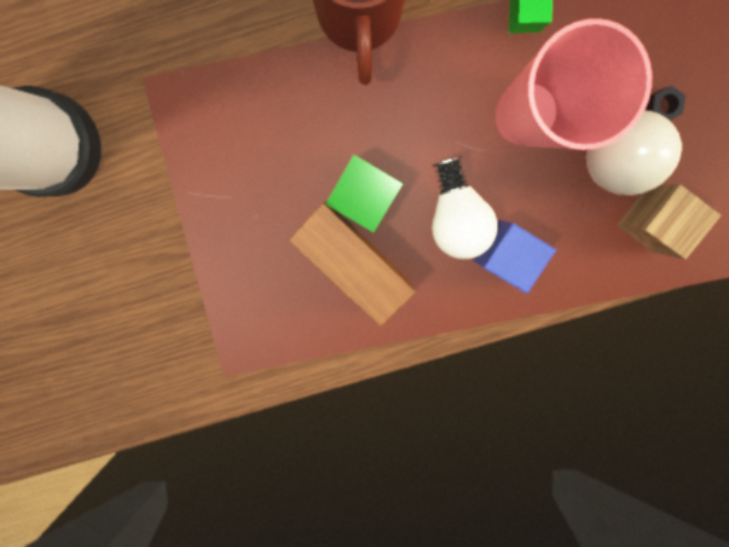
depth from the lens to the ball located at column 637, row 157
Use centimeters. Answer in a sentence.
The range from the camera to the ball located at column 637, row 157 is 34.7 cm.
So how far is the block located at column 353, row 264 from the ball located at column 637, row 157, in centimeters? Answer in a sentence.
The real-world distance between the block located at column 353, row 264 and the ball located at column 637, row 157 is approximately 22.9 cm.
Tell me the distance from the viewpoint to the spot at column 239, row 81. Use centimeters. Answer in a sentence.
Looking through the camera, the spot at column 239, row 81 is about 39.5 cm away.
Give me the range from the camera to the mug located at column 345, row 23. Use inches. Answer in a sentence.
The depth of the mug located at column 345, row 23 is 12.9 in.
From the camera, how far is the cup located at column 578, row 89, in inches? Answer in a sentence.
Relative to the camera, the cup located at column 578, row 89 sits at a depth of 14.1 in.
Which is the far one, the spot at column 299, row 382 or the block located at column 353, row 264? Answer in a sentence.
Checking the spot at column 299, row 382 against the block located at column 353, row 264, the farther from the camera turns out to be the spot at column 299, row 382.
